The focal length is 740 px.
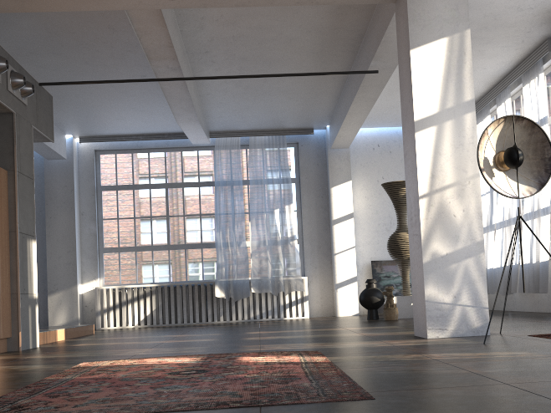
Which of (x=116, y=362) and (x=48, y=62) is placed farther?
(x=48, y=62)

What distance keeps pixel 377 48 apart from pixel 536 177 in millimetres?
3509

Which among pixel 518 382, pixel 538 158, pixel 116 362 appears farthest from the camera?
pixel 538 158

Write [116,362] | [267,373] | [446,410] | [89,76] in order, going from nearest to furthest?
1. [446,410]
2. [267,373]
3. [116,362]
4. [89,76]

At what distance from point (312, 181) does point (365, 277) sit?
92.3 inches

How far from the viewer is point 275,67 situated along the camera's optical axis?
1149cm

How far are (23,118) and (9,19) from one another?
1.25 m

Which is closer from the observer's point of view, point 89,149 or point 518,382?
point 518,382

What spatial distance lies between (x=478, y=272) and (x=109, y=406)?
4397 millimetres

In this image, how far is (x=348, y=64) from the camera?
11509 mm

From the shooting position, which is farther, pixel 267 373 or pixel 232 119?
pixel 232 119

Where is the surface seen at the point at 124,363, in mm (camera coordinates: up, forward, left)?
(-1140, 5375, 1092)

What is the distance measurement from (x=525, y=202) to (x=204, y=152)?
22.9 ft

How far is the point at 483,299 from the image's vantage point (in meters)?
6.70

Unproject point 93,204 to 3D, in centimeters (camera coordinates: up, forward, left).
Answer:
(3, 1569, 380)

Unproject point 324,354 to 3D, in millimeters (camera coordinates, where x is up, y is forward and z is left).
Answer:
(-1102, 5436, -367)

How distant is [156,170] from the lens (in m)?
15.8

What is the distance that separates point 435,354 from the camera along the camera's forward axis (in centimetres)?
492

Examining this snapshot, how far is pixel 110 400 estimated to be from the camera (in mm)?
3386

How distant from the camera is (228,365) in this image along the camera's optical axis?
4813mm

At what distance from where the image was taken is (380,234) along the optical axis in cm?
1573

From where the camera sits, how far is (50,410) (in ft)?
10.4

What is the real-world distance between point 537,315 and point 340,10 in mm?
5075
